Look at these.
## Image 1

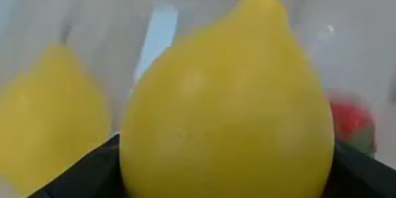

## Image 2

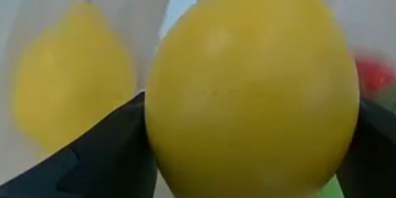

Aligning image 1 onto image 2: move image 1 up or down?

up

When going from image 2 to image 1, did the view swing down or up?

up

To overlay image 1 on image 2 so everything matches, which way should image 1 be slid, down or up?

up

